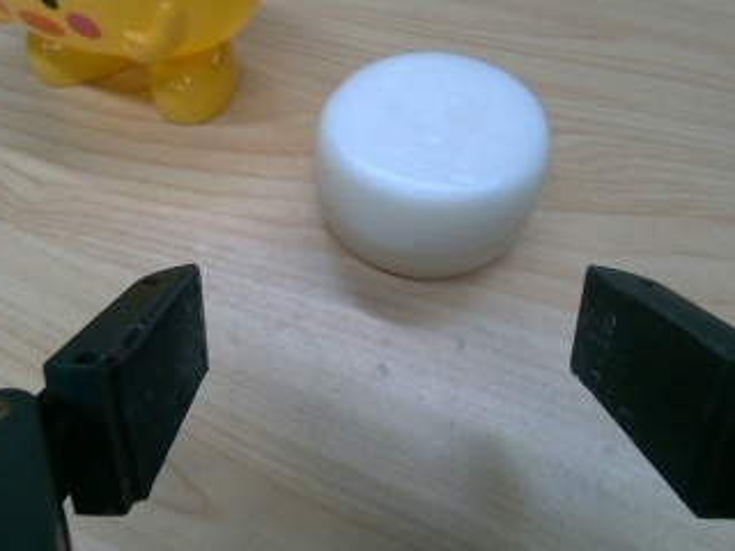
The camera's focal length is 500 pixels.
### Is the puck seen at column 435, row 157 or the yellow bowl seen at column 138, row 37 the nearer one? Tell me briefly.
The puck, I think.

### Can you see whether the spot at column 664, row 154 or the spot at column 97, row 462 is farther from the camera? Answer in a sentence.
The spot at column 664, row 154 is further.

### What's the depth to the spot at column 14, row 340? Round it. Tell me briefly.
0.14 metres, roughly.

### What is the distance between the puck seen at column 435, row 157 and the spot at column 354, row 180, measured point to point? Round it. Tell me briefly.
Roughly 0.02 metres in a straight line.

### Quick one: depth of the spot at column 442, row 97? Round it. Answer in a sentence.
It's roughly 0.14 metres from the lens.

